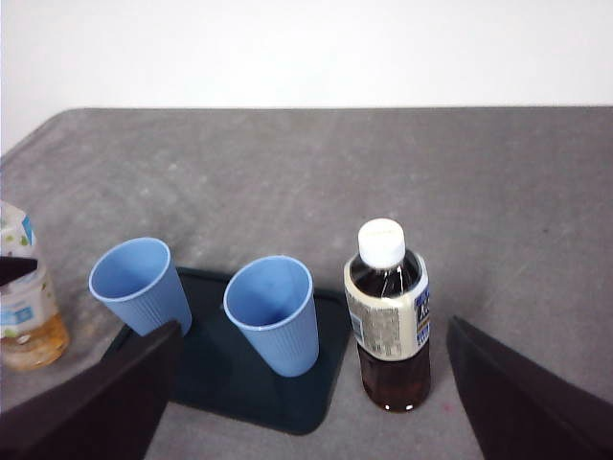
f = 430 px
lateral delta fingertips to the tray located at column 224, row 379
94 mm left
the depth at the tray located at column 224, row 379?
453 mm
Would you need to slide right to line up with the bottle located at column 386, row 277?
yep
If we only count the gripper's forward direction, how far is the bottle located at column 386, row 277 from the fingertips?
156 mm
Along the gripper frame's vertical axis, how far is the tray located at column 224, row 379 from where the gripper points?
239 mm down
